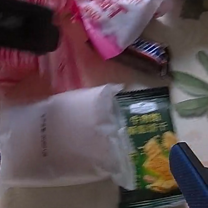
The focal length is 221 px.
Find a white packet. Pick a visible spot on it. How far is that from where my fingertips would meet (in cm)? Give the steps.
Where the fingertips would meet: at (84, 146), depth: about 12.9 cm
White packet: at (53, 137), depth: about 14.1 cm
Ahead = object depth - fingertip depth = 14.1 - 12.9 = 1.2 cm
Right of the fingertips: about -2.0 cm
Down from the fingertips: about -0.2 cm
Total distance = sqrt(ahead^2 + right^2 + down^2) = sqrt(1.2^2 + (-2.0)^2 + (-0.2)^2) = 2.3 cm
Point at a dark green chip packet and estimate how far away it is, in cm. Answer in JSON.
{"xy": [150, 151], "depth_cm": 14.8}
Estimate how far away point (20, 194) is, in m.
0.151
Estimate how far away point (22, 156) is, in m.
0.142
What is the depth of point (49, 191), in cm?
15.1
